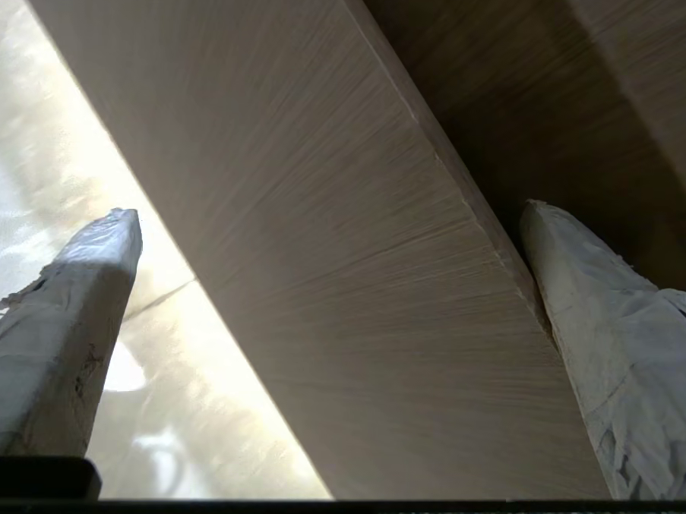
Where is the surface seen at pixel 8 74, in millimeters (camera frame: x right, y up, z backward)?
(-336, 184, -451)

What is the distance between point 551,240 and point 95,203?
1.510 feet

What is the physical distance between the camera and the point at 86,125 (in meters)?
0.475

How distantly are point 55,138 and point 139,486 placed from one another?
346 mm

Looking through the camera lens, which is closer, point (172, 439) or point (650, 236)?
point (650, 236)

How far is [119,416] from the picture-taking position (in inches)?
16.98

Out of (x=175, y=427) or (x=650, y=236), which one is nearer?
(x=650, y=236)

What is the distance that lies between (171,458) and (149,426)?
37mm

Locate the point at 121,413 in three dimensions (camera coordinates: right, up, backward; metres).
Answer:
(-0.206, -0.145, -0.433)

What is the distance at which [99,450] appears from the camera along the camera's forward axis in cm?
42.3

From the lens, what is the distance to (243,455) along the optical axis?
47.1cm

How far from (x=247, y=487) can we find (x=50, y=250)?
302 millimetres

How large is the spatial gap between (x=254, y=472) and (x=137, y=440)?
4.66 inches

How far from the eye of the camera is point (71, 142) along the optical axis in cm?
46.4

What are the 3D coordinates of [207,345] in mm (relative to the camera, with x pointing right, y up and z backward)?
(-138, -88, -480)

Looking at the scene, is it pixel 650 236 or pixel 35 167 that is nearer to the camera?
pixel 650 236

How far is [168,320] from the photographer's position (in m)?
0.468

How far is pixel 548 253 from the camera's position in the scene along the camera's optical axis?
0.379ft

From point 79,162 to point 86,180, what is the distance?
2.0cm

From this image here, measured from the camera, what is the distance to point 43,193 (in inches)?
17.43

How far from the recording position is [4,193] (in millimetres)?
428
